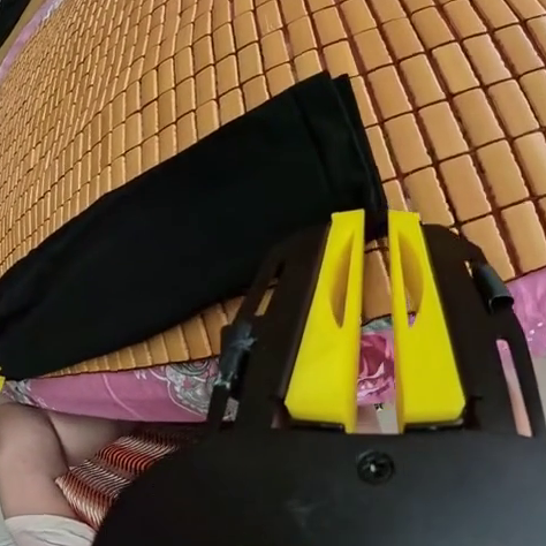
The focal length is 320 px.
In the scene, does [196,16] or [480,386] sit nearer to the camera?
[480,386]

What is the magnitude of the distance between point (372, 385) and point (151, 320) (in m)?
0.193

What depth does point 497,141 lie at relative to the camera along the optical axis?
15.5 cm

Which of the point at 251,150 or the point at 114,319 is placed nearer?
the point at 251,150

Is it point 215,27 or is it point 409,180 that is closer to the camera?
point 409,180

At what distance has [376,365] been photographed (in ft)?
0.690

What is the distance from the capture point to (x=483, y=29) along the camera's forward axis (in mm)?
151

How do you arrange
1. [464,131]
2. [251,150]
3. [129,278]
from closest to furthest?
[464,131]
[251,150]
[129,278]

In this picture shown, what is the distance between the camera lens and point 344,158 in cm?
20.2

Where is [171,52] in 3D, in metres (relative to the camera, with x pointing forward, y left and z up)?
(0.307, 0.130, 0.231)

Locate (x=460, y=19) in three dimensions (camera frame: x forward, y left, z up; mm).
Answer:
(159, -126, 186)

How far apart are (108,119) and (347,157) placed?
316mm

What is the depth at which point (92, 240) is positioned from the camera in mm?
334

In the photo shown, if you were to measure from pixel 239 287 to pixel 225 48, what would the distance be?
0.728 ft

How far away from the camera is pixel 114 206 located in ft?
1.035

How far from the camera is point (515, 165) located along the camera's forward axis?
150mm

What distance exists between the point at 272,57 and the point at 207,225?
151 mm

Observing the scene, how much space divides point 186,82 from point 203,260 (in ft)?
0.595

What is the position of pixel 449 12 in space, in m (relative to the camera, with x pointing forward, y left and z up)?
(0.163, -0.120, 0.195)

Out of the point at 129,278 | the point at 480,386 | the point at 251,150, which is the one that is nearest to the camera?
the point at 480,386

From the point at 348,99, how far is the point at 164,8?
329mm

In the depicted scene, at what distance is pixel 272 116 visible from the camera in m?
0.230

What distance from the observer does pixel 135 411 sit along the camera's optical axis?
0.366 metres
